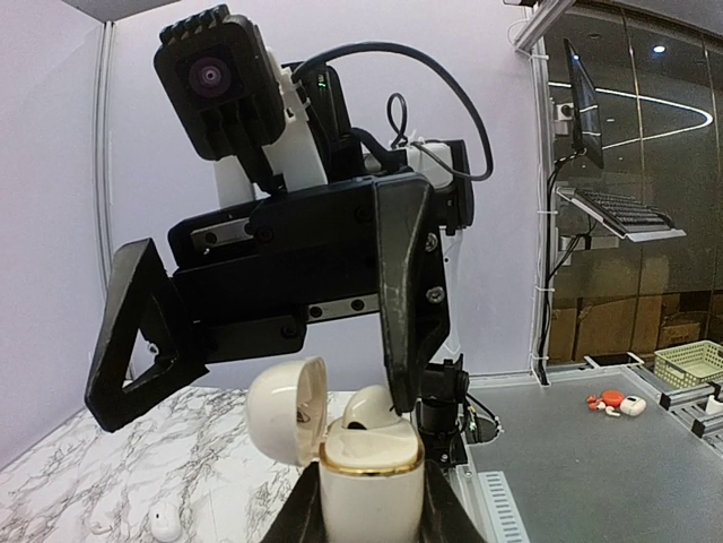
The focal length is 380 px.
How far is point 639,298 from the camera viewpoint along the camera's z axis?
233.2cm

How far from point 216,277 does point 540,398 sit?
27.29 inches

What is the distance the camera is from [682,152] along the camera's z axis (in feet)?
6.825

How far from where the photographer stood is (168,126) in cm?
74.6

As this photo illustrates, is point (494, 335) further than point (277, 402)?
Yes

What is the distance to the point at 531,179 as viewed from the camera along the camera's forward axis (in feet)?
2.346

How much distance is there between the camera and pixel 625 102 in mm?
2076

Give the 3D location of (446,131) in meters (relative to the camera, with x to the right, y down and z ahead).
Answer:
(0.156, -0.291, 0.710)

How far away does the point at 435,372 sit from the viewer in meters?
0.542

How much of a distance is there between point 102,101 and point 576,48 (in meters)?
2.746

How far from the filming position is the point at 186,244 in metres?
0.162

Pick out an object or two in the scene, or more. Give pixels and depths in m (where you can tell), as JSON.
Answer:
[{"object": "charging case", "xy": [373, 481], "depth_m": 0.063}, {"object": "metal bench", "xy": [588, 454], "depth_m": 0.482}, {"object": "green basket", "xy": [689, 364]}]

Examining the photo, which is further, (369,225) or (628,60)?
(628,60)

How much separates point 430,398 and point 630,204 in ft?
2.018

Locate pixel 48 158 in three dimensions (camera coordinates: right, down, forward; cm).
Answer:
(-68.8, -25.7, 59.1)

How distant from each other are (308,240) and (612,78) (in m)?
2.933

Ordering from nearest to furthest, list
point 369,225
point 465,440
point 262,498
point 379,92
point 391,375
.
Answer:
point 391,375
point 369,225
point 262,498
point 465,440
point 379,92

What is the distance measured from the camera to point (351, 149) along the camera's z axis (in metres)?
0.244
